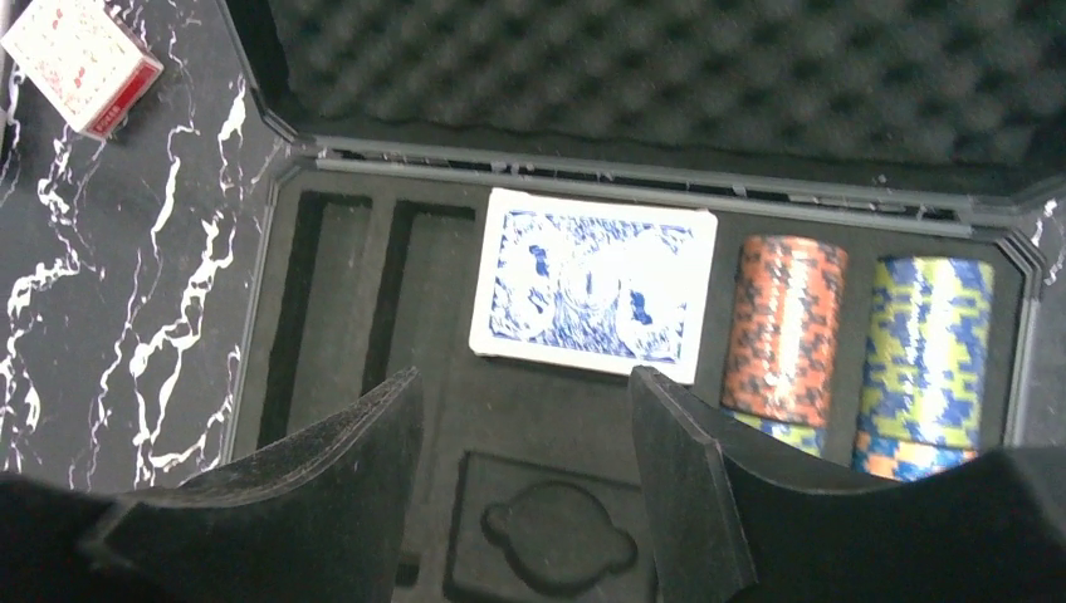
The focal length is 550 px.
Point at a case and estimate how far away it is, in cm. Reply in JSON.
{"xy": [852, 122], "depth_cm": 21.2}
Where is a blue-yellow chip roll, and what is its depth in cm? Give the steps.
Location: (930, 317)
Opposite edges: (917, 441), (936, 257)
Size in the image = √((936 − 917)² + (441 − 257)²) = 185 px
Real size ≈ 6.7 cm
Distance from the camera = focal length × real size ÷ size in the image = 550 × 6.7 ÷ 185 = 19.9 cm
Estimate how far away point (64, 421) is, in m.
0.35
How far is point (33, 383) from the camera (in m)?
0.36
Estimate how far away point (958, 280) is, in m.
0.19
